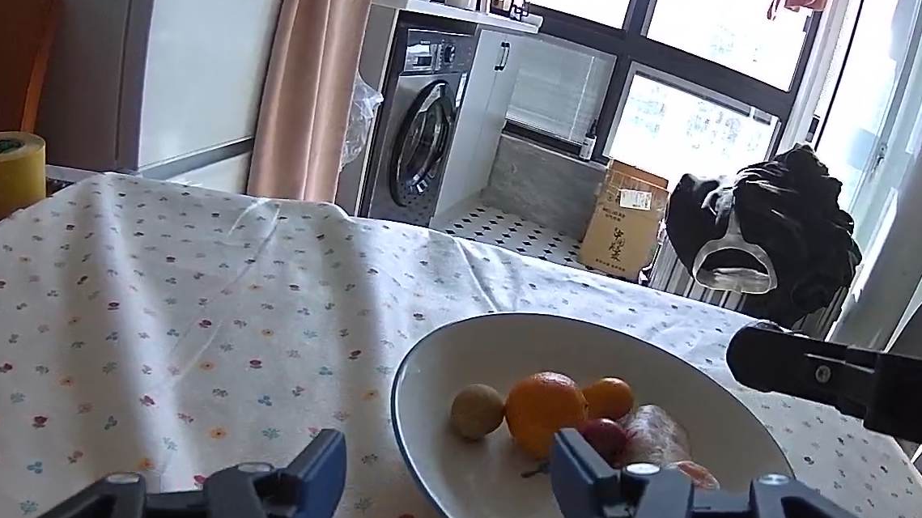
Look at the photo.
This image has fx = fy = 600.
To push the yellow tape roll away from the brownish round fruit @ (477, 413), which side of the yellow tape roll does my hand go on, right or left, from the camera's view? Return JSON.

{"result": "right"}

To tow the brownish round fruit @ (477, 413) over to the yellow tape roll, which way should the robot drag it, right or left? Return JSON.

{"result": "left"}

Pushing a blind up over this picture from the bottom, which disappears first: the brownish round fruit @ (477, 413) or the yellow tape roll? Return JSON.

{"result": "the brownish round fruit"}

